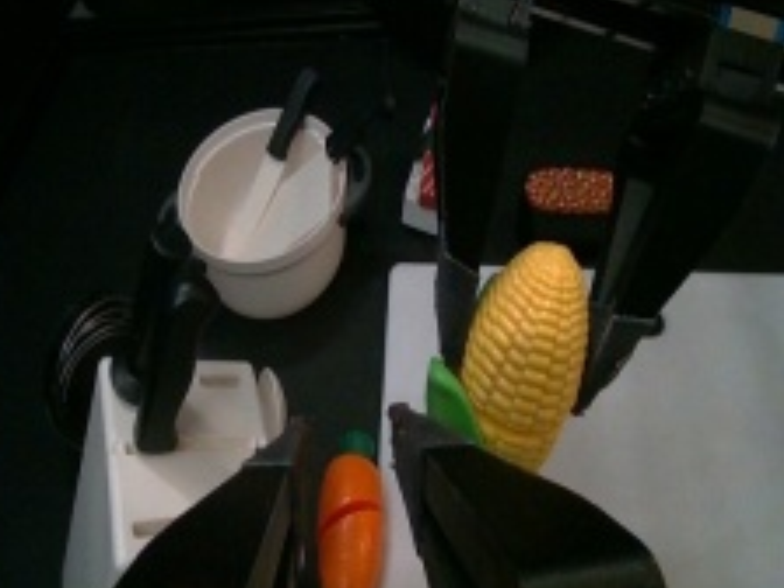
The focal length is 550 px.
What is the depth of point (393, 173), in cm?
41.9
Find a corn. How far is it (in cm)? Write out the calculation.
Location: (523, 355)
Edge pixels: (467, 342), (583, 365)
Apparent span = √((583 − 467)² + (365 − 342)²) = 118 px
Actual span ≈ 3.0 cm
Depth = focal length × actual span ÷ apparent span = 550 × 3.0 ÷ 118 = 14.0 cm
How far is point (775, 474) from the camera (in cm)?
28.4
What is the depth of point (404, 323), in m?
0.35
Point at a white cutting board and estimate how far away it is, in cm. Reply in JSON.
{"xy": [687, 446], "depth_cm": 29.6}
